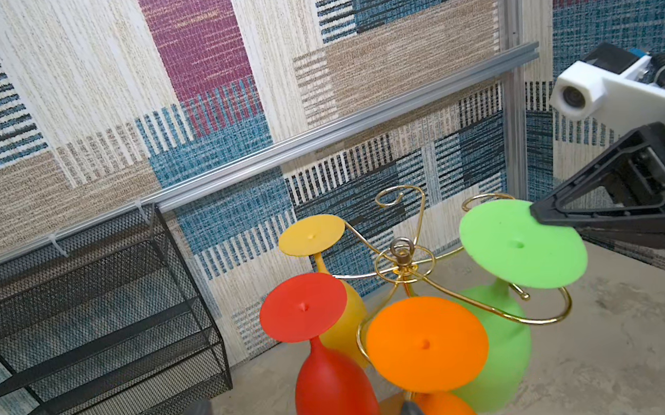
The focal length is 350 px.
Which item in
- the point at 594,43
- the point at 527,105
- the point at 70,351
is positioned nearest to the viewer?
the point at 70,351

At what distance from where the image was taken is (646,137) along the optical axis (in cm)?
24.9

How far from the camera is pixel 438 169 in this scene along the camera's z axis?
0.858 metres

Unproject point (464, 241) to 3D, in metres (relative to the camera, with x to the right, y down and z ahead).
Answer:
(0.093, 0.023, 0.264)

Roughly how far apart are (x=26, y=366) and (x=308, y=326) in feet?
2.032

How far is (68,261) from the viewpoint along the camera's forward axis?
1.678 ft

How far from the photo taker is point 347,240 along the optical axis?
2.619ft

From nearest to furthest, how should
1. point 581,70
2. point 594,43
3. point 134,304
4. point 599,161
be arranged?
point 599,161 → point 581,70 → point 134,304 → point 594,43

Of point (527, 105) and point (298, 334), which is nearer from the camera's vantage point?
point (298, 334)

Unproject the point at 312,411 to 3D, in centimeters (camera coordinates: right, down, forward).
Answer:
(-1.9, 16.9, 30.8)

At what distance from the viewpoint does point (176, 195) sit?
0.556 m

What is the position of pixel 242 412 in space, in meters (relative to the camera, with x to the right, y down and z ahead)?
(-0.168, 0.352, 0.627)

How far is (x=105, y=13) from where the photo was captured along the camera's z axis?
0.486m

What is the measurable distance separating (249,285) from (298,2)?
504 mm

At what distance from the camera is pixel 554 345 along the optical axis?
0.606 m

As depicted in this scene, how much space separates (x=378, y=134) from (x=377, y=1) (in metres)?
0.229

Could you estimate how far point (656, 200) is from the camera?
0.238m

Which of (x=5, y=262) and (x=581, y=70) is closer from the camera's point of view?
(x=581, y=70)

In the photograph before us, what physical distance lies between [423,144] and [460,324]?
62.3 cm

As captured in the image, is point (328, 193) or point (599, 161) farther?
point (328, 193)

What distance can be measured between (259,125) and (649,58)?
511 millimetres

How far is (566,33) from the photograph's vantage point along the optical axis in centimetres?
72.8

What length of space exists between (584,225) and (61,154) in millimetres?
643
